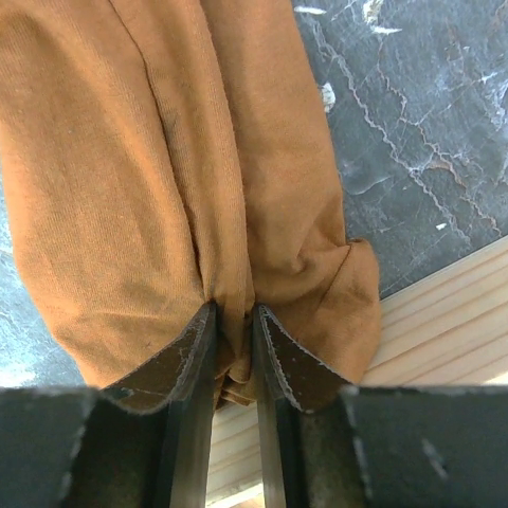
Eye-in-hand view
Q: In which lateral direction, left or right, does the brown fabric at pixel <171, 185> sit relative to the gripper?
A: left
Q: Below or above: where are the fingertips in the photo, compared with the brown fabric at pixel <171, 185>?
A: Below.
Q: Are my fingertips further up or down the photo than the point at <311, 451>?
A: Up.
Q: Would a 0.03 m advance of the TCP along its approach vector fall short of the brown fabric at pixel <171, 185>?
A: No.
